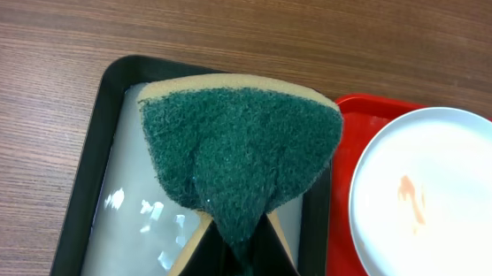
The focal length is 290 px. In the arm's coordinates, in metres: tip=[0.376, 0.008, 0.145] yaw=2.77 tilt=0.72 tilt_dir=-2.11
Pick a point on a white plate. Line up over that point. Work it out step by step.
White plate: pixel (441, 198)
Where the gripper would land: (239, 228)
Error right in the picture ≈ 0.216 m
Error up in the picture ≈ 0.012 m
Picture right, in the arm's axes = (cos(yaw), sin(yaw)) = (cos(2.77), sin(2.77)) = (-0.932, 0.363)
Picture up, in the arm's axes = (-sin(yaw), cos(yaw)) = (-0.363, -0.932)
Move = error right * picture right + error up * picture up = 0.216 * (-0.932, 0.363) + 0.012 * (-0.363, -0.932) = (-0.206, 0.067) m
Target = tip + move = (0.376, 0.008) + (-0.206, 0.067) = (0.170, 0.075) m
Distance to move = sqrt((-0.206)^2 + 0.067^2) = 0.217 m
Lined up already (within 0.02 m)? 0.217 >= 0.02, so no
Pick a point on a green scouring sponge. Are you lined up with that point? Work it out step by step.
Green scouring sponge: pixel (237, 144)
Where the gripper would land: (239, 228)
Error right in the picture ≈ -0.005 m
Error up in the picture ≈ 0.023 m
Picture right, in the arm's axes = (cos(yaw), sin(yaw)) = (cos(2.77), sin(2.77)) = (-0.932, 0.363)
Picture up, in the arm's axes = (-sin(yaw), cos(yaw)) = (-0.363, -0.932)
Move = error right * picture right + error up * picture up = -0.005 * (-0.932, 0.363) + 0.023 * (-0.363, -0.932) = (-0.004, -0.023) m
Target = tip + move = (0.376, 0.008) + (-0.004, -0.023) = (0.372, -0.015) m
Distance to move = sqrt((-0.004)^2 + (-0.023)^2) = 0.023 m
Lined up (within 0.02 m)? 0.023 >= 0.02, so no
